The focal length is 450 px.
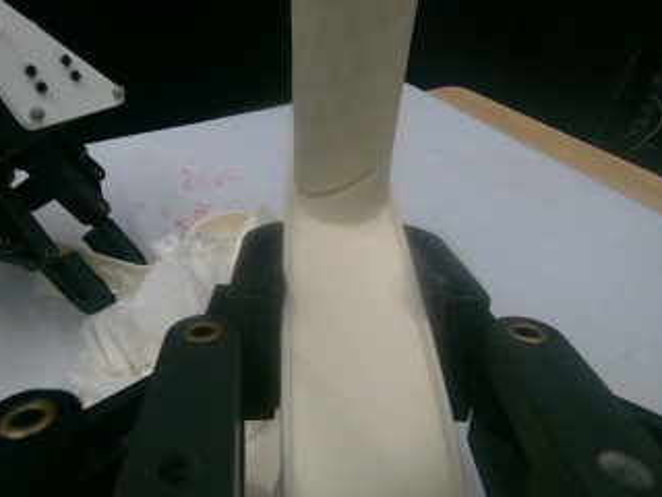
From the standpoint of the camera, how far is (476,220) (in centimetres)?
34.6

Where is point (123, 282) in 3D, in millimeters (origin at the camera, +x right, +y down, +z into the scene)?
(-128, 21, 268)

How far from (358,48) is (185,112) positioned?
25.79 inches

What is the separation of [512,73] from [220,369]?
150.2 cm

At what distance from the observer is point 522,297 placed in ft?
0.935

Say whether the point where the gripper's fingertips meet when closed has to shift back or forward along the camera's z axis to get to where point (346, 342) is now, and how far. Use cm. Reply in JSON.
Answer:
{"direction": "back", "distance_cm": 3.1}

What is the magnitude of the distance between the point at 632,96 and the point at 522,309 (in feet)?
5.345

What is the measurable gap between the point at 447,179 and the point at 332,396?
1.120 feet

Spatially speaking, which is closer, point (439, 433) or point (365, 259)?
point (439, 433)

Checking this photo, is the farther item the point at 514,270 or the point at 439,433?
the point at 514,270

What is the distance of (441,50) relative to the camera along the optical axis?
142.1 centimetres

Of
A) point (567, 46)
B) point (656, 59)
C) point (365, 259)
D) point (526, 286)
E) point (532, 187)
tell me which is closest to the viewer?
point (365, 259)

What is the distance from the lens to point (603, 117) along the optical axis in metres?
1.543

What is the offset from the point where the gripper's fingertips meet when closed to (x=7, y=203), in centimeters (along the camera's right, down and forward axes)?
(-15.9, -2.8, 9.5)

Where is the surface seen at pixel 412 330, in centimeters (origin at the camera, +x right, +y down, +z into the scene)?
(1.5, 1.5, 8.3)

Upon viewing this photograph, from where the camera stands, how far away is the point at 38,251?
21.5cm

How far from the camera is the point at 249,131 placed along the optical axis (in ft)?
1.470

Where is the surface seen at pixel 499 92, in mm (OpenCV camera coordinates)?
(511, -476, 1402)

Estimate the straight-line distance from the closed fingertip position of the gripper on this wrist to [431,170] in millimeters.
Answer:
310

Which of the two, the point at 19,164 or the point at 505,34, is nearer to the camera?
the point at 19,164

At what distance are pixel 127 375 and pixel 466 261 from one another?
219mm

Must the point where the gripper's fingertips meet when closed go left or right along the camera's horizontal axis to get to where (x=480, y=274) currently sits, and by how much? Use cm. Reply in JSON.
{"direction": "right", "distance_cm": 9.6}

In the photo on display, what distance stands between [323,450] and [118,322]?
0.179 metres

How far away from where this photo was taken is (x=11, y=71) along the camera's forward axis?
169 millimetres

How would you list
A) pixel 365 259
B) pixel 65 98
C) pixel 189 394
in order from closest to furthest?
1. pixel 189 394
2. pixel 365 259
3. pixel 65 98

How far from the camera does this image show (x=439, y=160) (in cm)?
41.5

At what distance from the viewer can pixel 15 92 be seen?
0.169 m
